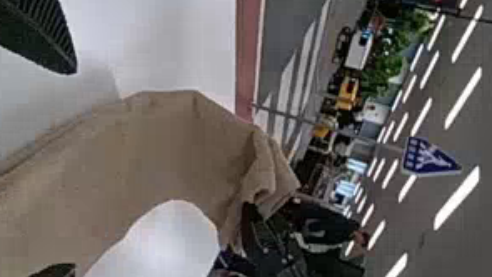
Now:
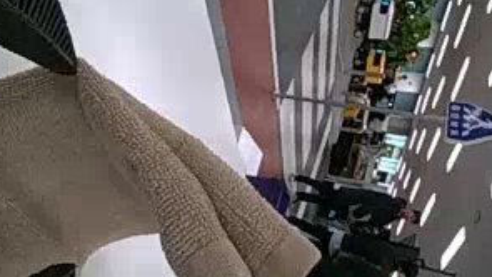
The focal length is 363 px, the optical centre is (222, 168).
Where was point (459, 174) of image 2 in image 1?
[409, 203]
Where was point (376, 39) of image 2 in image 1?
[351, 67]
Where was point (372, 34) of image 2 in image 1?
[349, 62]
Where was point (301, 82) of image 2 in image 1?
[277, 96]
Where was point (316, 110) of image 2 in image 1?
[287, 125]
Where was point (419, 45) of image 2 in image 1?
[389, 80]
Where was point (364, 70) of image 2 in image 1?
[337, 95]
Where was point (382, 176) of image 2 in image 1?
[339, 198]
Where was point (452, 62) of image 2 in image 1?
[416, 101]
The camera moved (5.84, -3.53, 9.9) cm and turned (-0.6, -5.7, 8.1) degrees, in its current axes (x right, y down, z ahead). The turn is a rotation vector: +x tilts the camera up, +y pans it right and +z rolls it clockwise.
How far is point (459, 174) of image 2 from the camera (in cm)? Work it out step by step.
Match in image 1: (409, 203)
Lens distortion: small
With the camera's turn undone = (409, 203) rotated by (0.6, 5.7, -8.1) degrees = (460, 170)
Parallax in y = 170 - 174 = -4 px, too small to triangulate
Depth by eye: about 569.8 cm
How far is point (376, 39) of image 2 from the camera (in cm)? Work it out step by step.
Match in image 1: (351, 67)
Lens distortion: small
With the camera's turn undone = (351, 67) rotated by (0.6, 5.7, -8.1) degrees = (377, 38)
Parallax in x = 377 - 376 = 1 px, too small to triangulate
Depth by eye: about 724.5 cm
